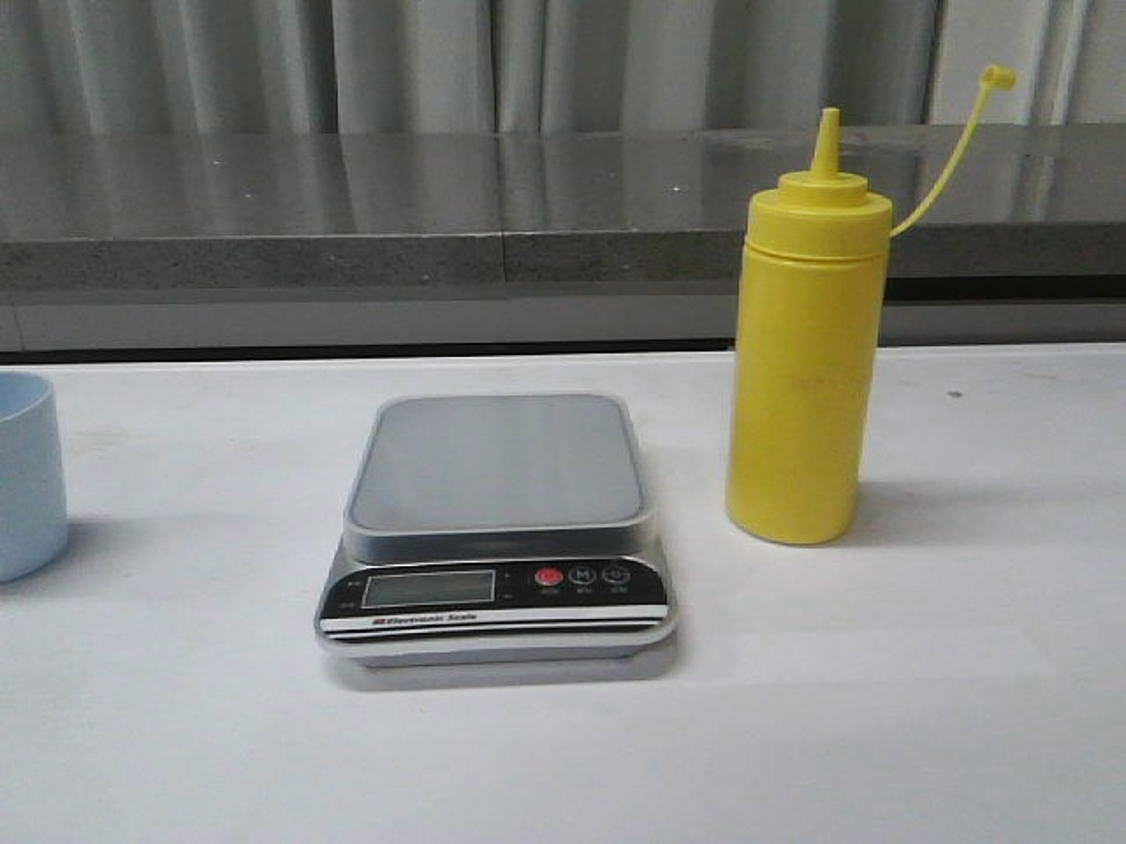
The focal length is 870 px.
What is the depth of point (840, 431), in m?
0.401
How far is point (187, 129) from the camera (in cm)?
127.9
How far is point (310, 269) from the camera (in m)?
0.632
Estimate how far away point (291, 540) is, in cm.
43.3
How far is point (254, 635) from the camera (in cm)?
36.6
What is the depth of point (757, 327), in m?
0.398
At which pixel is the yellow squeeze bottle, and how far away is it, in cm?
(818, 247), 36.8 cm
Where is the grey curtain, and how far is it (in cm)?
(69, 67), 126.0 cm
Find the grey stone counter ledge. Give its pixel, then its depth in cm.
(1017, 208), 123.0 cm
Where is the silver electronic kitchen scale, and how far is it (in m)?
(498, 554), 0.378 m
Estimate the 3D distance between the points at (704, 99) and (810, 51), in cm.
15.8
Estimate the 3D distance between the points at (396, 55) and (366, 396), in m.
0.791
